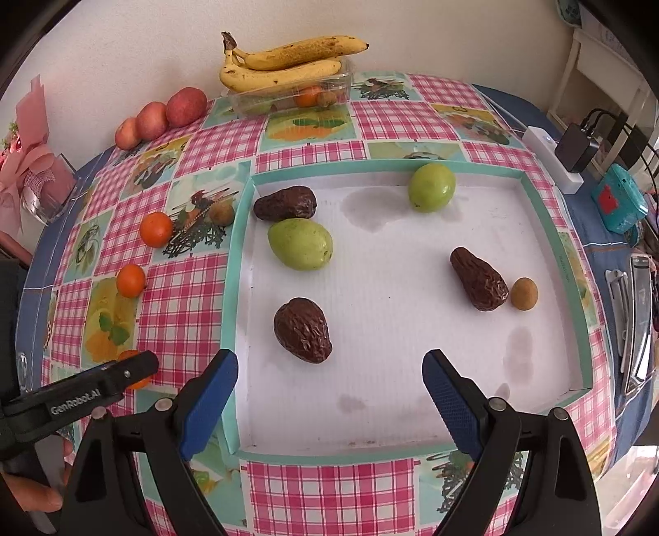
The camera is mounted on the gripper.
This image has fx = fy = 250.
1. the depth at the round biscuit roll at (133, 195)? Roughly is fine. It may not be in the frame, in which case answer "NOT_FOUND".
NOT_FOUND
